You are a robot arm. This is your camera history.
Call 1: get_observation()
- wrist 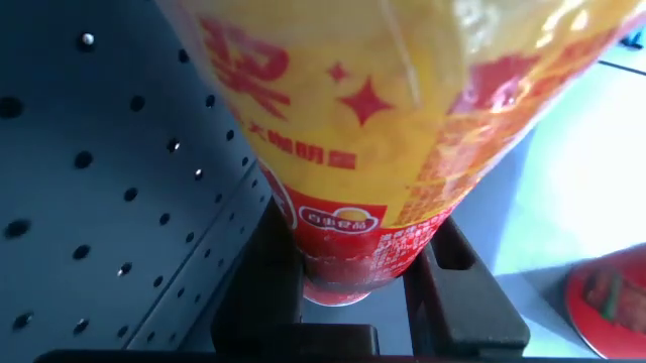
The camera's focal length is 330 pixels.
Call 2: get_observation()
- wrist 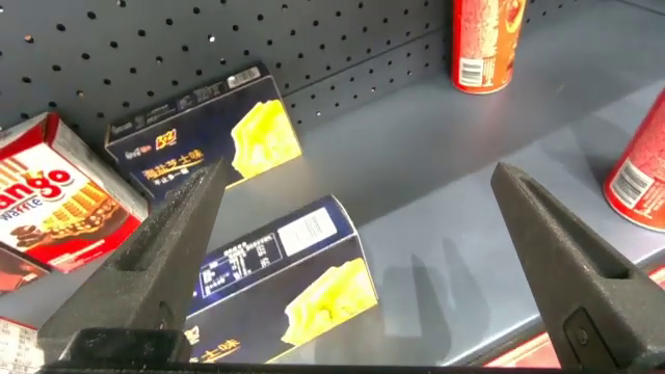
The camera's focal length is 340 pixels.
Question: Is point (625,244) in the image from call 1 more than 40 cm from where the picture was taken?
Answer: no

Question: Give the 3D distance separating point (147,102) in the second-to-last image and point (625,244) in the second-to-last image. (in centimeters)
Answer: Roughly 30.1 cm.

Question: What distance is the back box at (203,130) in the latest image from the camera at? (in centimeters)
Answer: 32.9 cm.

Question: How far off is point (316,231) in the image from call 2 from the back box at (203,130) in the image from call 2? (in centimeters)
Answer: About 19.3 cm.

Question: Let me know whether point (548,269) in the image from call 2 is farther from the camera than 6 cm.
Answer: yes

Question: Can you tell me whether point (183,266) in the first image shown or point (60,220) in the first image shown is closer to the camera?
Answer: That would be point (60,220) in the first image shown.

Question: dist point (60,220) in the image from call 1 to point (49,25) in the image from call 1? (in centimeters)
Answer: Somewhere around 6.0 cm.

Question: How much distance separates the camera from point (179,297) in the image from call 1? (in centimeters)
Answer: Roughly 18.9 cm.

